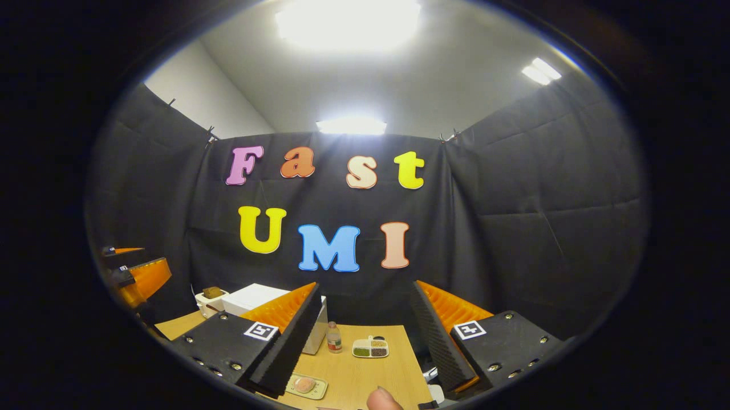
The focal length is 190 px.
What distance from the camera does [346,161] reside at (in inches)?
40.98

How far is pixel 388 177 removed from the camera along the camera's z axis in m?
1.02

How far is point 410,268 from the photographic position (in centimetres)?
88.2

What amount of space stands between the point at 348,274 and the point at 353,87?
98.56 inches

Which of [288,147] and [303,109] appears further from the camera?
[303,109]

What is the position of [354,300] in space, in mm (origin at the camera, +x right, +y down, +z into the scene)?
(-60, 536, 838)

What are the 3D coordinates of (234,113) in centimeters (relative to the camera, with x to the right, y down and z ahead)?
(-193.0, -161.5, 176.9)

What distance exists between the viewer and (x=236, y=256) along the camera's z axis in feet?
2.82

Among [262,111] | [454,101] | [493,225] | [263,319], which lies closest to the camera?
[263,319]

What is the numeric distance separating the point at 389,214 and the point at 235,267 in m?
1.00

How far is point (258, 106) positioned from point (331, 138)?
2.35 meters

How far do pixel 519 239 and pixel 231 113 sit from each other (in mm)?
3257

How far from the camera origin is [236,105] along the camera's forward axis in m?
1.74

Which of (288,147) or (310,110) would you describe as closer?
(288,147)

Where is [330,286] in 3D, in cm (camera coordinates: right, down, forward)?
(-18.4, 45.1, 85.8)

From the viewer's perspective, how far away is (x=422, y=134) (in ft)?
9.63

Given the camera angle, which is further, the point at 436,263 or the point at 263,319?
the point at 436,263

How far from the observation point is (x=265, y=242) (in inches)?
35.13

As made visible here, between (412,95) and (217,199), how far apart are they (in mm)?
2593

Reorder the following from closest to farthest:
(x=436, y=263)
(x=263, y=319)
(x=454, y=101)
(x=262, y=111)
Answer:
(x=263, y=319) → (x=436, y=263) → (x=454, y=101) → (x=262, y=111)

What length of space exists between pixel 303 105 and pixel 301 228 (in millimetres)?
2507

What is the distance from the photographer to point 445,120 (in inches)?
94.81

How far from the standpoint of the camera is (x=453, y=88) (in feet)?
5.47
